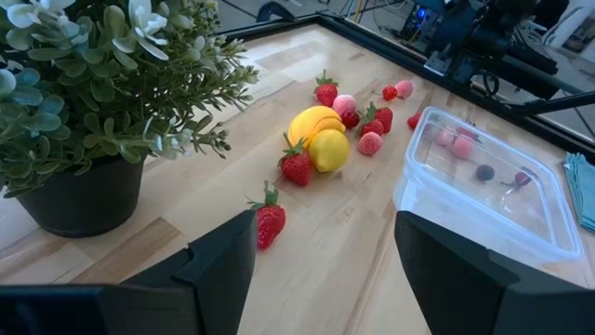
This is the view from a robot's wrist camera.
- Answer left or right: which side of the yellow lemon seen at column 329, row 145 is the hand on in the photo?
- Left.
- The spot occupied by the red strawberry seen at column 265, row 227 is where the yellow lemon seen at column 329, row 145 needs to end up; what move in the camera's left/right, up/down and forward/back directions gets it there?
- Left by 2.2 inches, down by 2.7 inches and back by 3.3 inches.
